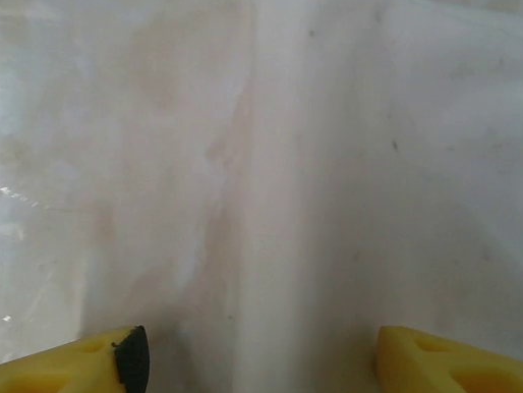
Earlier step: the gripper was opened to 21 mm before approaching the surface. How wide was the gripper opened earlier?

It was opened to 21 mm.

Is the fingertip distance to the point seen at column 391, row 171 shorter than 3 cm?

No

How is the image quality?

The image is soft and a bit blurry, with some glare on the left side.

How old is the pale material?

I can't tell its age from a photo.

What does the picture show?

Two yellow gripper fingers, one with a black patch, reach in over a pale, whitish surface with a raised ridge down the middle and a few dark specks.

